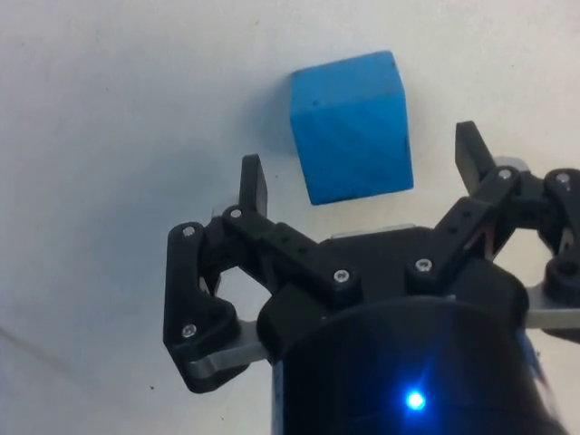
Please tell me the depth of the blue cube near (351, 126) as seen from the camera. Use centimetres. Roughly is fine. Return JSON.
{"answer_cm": 24}
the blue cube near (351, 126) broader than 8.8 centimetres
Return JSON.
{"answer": false}
